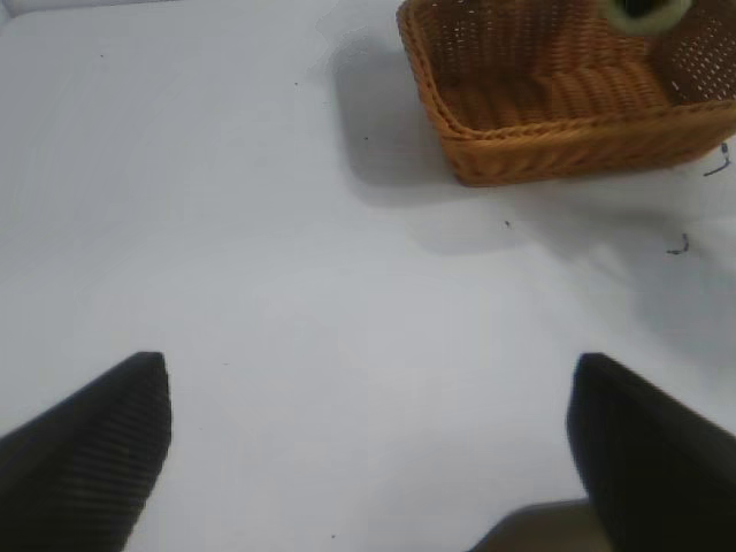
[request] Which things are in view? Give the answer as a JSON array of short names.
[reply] ["brown woven basket", "white tabletop", "blurry pale green object", "dark gripper fingers"]
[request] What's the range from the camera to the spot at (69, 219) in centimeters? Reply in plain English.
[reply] Somewhere near 43.6 cm.
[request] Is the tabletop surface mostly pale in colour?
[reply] Yes, the surface is mostly white or pale grey.
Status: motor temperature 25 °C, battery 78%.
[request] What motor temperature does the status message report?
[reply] 25 °C
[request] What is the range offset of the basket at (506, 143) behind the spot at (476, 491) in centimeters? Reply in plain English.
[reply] My estimate is 5.9 cm.
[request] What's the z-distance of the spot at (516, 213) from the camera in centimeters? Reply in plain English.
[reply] Maybe 43.1 cm.
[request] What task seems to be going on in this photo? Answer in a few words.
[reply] Probably moving an item into or out of a container
